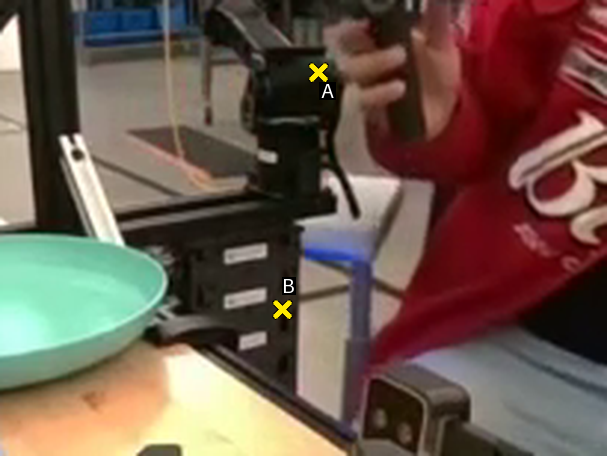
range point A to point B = 22.5 cm.
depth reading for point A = 85.7 cm.
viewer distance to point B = 92.4 cm.
